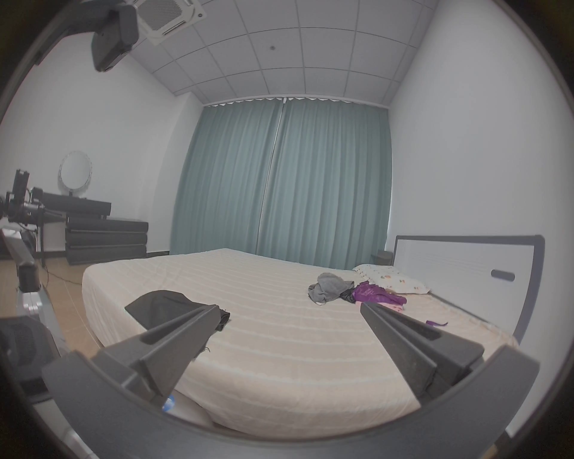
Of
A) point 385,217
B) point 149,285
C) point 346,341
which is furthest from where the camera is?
point 385,217

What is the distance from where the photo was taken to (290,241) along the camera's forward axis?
1.998m

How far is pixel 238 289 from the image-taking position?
72.6 centimetres

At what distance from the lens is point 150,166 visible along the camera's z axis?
1895mm

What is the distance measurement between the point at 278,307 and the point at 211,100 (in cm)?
346.3

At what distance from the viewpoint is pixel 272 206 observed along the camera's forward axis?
6.708ft

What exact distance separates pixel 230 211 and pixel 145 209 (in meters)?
1.396

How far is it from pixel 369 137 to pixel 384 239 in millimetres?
1448

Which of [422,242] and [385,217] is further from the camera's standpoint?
[385,217]

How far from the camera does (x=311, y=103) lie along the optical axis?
2012 millimetres

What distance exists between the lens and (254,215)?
207.7cm

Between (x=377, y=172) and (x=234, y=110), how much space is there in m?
2.518

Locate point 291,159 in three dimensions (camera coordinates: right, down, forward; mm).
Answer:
(68, -967, 2022)

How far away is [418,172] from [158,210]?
3.413m

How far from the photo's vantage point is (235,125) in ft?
7.175

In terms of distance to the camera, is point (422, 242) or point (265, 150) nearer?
point (422, 242)

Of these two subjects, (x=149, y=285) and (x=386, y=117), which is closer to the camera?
(x=149, y=285)

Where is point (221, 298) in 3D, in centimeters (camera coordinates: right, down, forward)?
(-28.1, 29.4, 60.2)

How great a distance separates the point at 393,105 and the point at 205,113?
3237 millimetres

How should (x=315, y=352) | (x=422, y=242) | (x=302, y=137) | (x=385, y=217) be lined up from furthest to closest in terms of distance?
1. (x=302, y=137)
2. (x=385, y=217)
3. (x=422, y=242)
4. (x=315, y=352)

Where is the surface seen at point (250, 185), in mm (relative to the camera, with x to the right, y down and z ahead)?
(-513, -627, 2100)

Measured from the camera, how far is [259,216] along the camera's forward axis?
6.787 ft

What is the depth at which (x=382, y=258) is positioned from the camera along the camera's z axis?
1.656 meters
